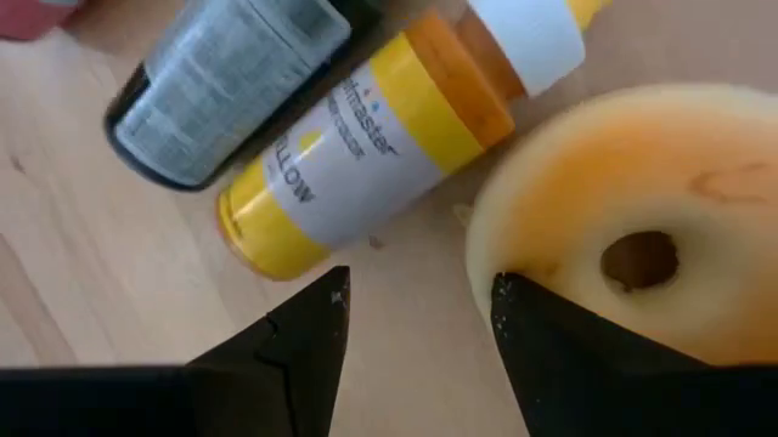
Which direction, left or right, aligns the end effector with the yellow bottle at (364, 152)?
left
